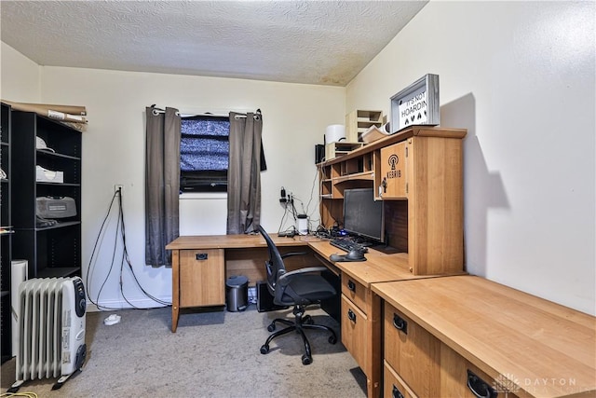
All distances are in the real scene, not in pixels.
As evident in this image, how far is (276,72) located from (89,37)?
169 cm

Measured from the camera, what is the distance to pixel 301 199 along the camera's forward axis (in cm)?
344

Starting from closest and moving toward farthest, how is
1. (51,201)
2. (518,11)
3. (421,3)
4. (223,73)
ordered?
(518,11)
(421,3)
(51,201)
(223,73)

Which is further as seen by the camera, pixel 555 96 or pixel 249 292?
pixel 249 292

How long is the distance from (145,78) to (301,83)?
1756mm

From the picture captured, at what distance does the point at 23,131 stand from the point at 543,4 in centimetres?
346

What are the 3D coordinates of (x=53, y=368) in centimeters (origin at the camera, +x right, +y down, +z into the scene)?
(-160, 111, 183)

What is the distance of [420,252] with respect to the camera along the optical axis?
1.54 meters

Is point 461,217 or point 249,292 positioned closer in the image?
point 461,217

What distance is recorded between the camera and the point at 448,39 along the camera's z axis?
1.79 m

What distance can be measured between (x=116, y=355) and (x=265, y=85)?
9.84 feet

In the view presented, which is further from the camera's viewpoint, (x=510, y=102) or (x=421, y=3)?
(x=421, y=3)

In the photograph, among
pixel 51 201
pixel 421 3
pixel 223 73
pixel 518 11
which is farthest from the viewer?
pixel 223 73

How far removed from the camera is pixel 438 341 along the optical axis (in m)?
1.02

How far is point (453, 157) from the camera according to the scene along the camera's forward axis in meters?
1.61

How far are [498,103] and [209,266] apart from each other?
2.43 meters

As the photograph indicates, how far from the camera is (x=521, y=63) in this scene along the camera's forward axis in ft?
4.38

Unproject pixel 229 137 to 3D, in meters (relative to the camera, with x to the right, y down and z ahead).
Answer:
(-0.78, -0.70, 3.19)

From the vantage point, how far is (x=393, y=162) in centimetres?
172

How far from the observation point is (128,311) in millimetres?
2984

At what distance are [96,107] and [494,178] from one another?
12.0ft

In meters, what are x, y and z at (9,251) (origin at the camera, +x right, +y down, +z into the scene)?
(-2.13, 0.39, 2.07)

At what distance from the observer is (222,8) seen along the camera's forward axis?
6.61 ft
